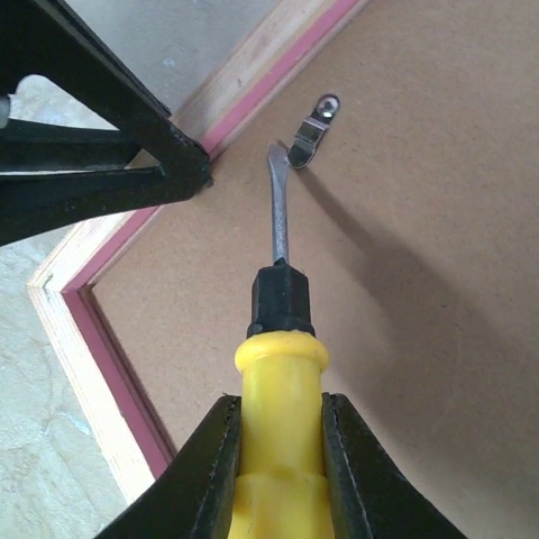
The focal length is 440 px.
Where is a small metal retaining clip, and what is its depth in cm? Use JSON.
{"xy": [309, 135], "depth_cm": 13.0}
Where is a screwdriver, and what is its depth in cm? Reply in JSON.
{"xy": [282, 499], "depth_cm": 7.4}
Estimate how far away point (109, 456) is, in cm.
15.4
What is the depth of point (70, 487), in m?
0.17
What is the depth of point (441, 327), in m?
0.11
